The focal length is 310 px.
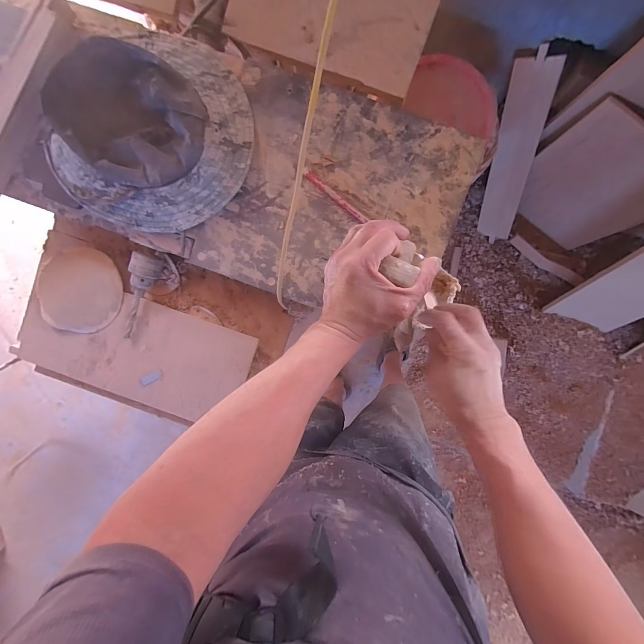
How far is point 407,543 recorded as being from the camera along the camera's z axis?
0.322m

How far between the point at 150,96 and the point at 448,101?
68.2 cm

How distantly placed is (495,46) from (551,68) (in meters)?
0.150

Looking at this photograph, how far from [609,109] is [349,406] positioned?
1.155m

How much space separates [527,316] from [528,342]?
4.00 inches

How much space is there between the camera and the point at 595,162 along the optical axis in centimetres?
83.0

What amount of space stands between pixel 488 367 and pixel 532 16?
88.1cm

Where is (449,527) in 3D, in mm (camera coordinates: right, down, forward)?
(189, 306, 458)

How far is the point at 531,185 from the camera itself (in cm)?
97.9

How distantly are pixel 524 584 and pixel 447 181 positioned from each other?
1.679 ft

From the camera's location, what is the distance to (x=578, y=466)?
1.271m

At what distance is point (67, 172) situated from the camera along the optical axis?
522 millimetres

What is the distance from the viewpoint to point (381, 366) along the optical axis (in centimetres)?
124.9

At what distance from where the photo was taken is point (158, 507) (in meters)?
0.207

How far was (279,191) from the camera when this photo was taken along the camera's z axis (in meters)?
0.516

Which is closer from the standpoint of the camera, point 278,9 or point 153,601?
point 153,601

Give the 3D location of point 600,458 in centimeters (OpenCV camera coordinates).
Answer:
(109.0, 53.2, 120.5)

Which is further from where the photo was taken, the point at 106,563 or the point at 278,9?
the point at 278,9

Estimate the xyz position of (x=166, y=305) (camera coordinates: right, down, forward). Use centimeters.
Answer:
(-31.1, -3.3, 61.6)

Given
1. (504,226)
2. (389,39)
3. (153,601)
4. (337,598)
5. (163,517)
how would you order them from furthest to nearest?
(504,226), (389,39), (337,598), (163,517), (153,601)

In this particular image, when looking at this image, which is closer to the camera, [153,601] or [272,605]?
[153,601]

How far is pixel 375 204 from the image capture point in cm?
50.7

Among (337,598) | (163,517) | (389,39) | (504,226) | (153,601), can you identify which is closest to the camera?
(153,601)
